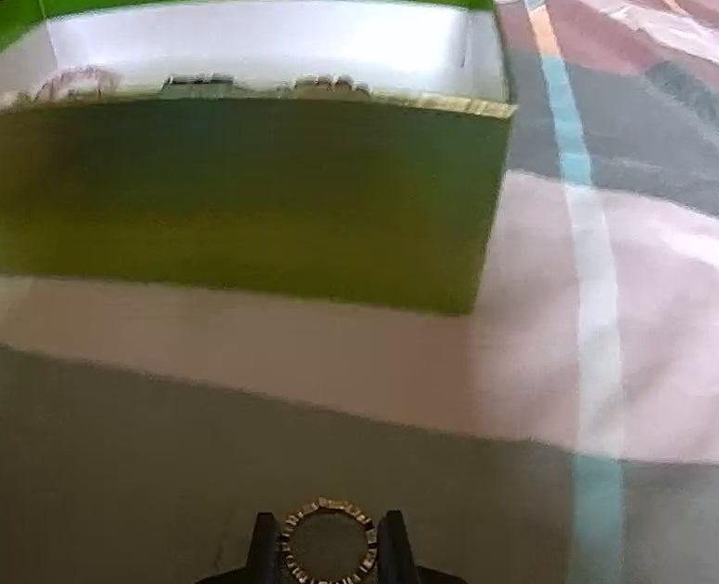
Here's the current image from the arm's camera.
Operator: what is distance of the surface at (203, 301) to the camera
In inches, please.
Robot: About 7.2in
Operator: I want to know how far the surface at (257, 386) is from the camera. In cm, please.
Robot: About 16.0cm
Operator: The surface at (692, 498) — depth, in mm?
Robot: About 136mm
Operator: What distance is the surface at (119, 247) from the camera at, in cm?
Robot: About 17.5cm
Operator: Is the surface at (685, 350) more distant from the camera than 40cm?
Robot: No
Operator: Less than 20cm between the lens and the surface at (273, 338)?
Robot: Yes
